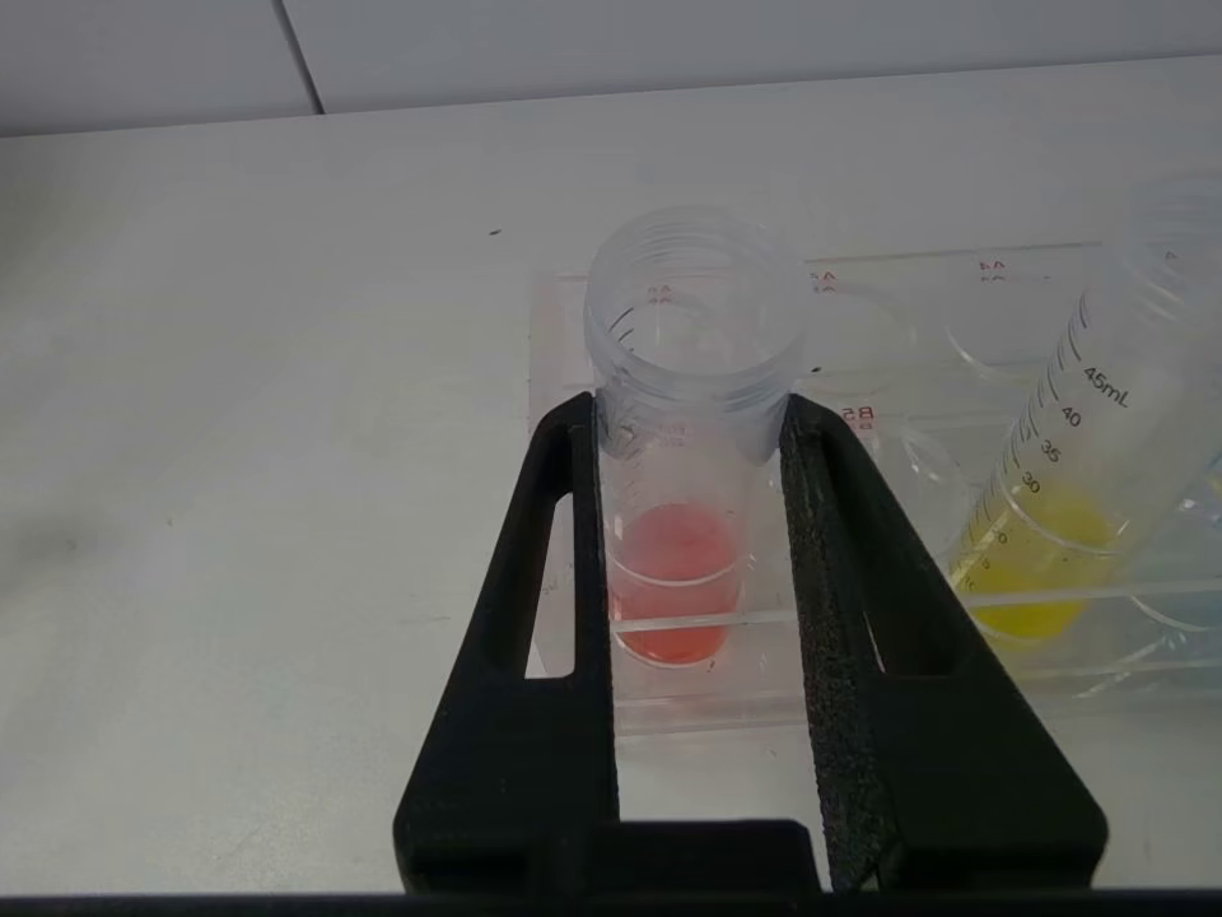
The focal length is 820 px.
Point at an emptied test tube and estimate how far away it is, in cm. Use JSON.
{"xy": [676, 443], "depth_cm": 11.9}
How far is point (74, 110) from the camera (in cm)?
33.5
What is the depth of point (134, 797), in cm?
19.6
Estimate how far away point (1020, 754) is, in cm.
7.0
